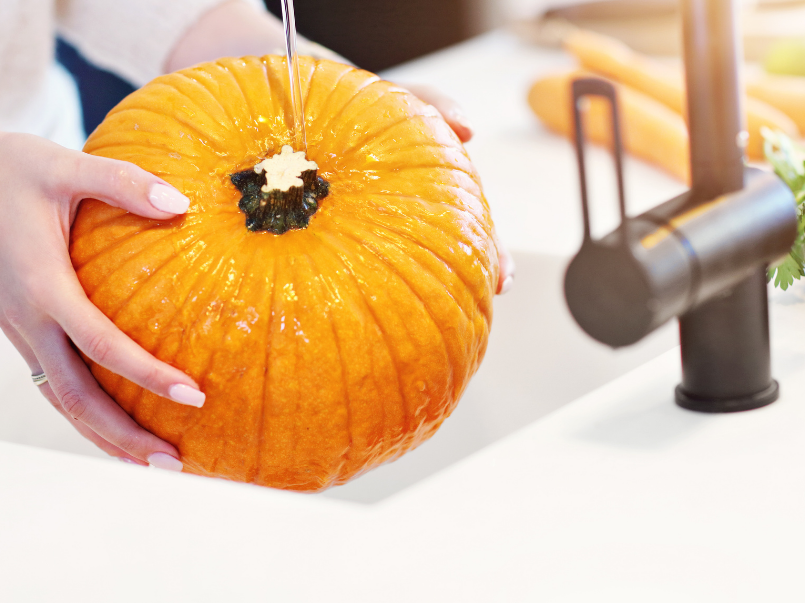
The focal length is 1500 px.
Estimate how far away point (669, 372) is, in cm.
67.6
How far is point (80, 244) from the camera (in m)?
0.696
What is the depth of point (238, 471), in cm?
68.6
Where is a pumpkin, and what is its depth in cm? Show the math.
Position in the image: (292, 269)
Edges: (211, 65), (373, 464)
Apparent span = √((373 − 211)² + (464 − 65)²) = 431 px
Actual span ≈ 19.7 cm
Depth = focal length × actual span ÷ apparent span = 1500 × 19.7 ÷ 431 = 68.6 cm
